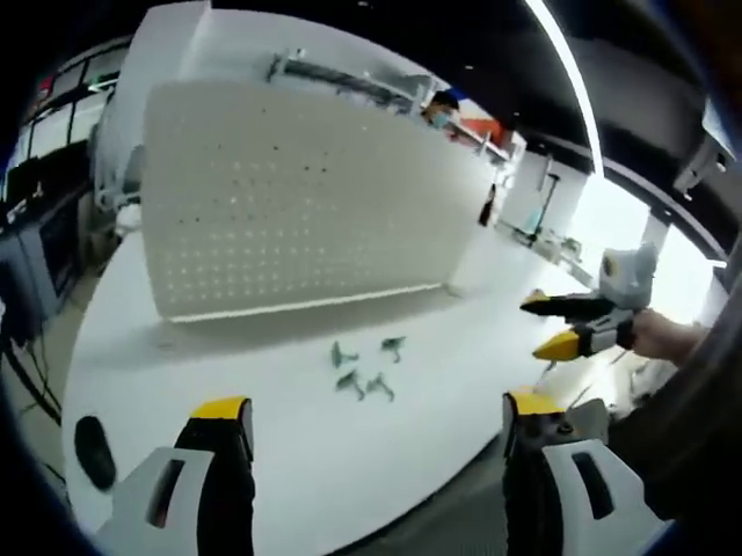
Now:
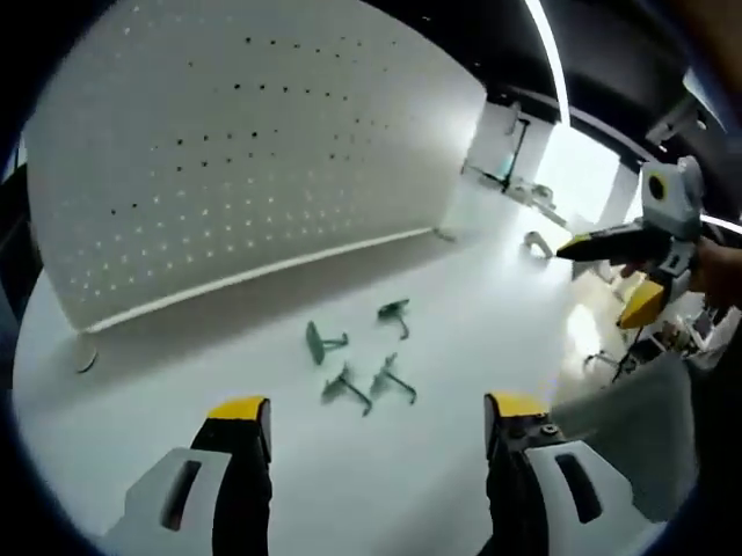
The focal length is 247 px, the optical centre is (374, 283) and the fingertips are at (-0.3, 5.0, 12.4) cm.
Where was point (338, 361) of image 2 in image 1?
[348, 371]
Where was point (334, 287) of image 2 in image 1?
[352, 323]
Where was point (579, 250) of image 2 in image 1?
[539, 307]
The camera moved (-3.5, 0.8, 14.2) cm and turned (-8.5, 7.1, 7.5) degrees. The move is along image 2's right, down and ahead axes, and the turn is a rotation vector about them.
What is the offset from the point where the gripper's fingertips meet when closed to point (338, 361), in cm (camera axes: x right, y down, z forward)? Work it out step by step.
Same point in image 1: (348, 371)
Lens distortion: too large to triangulate
Depth ≈ 22.8 cm
Right of the camera ≈ -3.5 cm
Down from the camera ≈ 7.5 cm
From the fingertips = (right, down, depth) − fingertips = (-3.5, 7.5, 22.8) − (-0.3, 5.0, 12.4) = (-3.2, 2.5, 10.4) cm
Between the fingers? no
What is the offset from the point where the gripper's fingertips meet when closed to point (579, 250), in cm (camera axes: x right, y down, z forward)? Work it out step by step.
Same point in image 1: (539, 307)
Lens distortion: too large to triangulate
Depth ≈ 18.8 cm
Right of the camera ≈ 21.1 cm
Down from the camera ≈ -3.4 cm
From the fingertips = (right, down, depth) − fingertips = (21.1, -3.4, 18.8) − (-0.3, 5.0, 12.4) = (21.4, -8.4, 6.4) cm
Between the fingers? no
